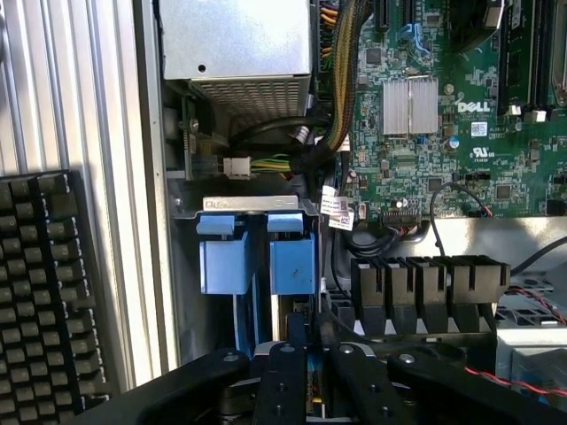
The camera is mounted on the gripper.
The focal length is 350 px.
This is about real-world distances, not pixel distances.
point (19, 61) to point (487, 21) straight line: 15.2in
point (26, 187) to point (425, 88) straight line: 13.5in
point (356, 218) to point (375, 168) straight line: 1.8in
nearest to cam (point (487, 21)|point (356, 218)): Point (487, 21)
more distant: point (375, 168) or point (314, 296): Point (375, 168)
sensor-to-point (19, 61) distance: 12.5in
camera-to-point (26, 187) distance: 11.5in
